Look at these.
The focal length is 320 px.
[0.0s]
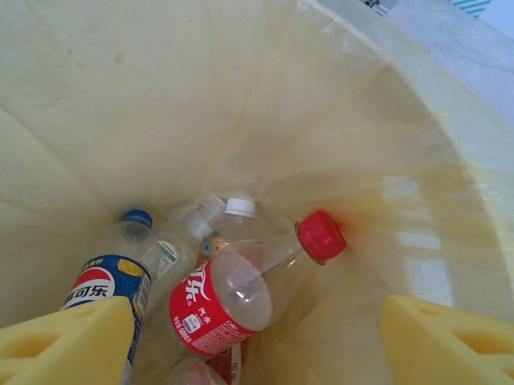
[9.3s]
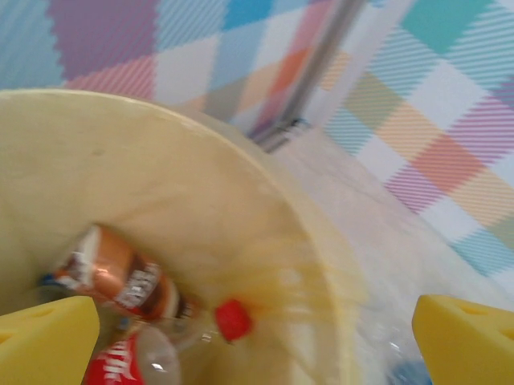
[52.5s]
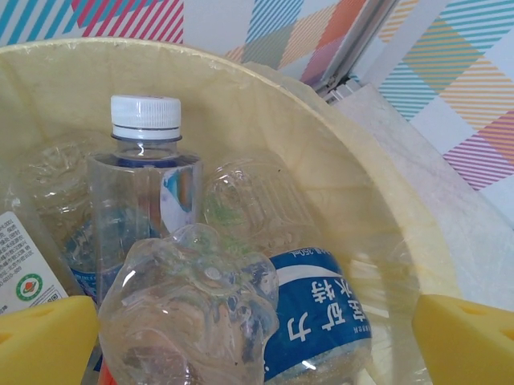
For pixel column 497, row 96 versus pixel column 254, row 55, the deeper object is pixel column 497, row 96.
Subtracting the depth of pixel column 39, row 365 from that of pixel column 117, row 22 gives 162 mm.
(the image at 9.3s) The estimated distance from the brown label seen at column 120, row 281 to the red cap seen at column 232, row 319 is 109 mm.
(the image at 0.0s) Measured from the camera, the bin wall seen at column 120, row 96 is 201 mm away.
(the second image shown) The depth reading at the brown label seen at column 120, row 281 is 279 mm.
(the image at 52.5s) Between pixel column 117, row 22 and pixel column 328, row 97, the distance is 445 mm.
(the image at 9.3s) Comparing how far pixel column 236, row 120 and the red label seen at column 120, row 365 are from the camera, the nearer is the red label seen at column 120, row 365.
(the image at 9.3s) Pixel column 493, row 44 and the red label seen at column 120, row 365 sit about 584 mm from each other.
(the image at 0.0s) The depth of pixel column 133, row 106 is 211 mm.
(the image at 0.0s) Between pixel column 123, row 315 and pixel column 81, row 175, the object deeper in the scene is pixel column 81, row 175.
